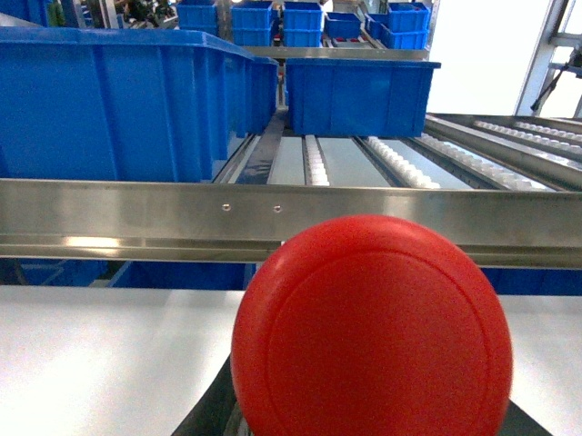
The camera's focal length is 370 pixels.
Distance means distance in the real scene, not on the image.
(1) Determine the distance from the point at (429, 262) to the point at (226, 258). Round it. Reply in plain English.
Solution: 39 cm
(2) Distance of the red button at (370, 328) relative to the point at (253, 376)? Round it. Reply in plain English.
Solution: Roughly 2 cm.
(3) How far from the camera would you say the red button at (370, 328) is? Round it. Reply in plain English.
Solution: 6 cm, roughly.
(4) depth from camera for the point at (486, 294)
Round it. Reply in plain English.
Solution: 6 cm from the camera.
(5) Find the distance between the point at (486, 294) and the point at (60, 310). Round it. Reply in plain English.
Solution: roughly 55 cm
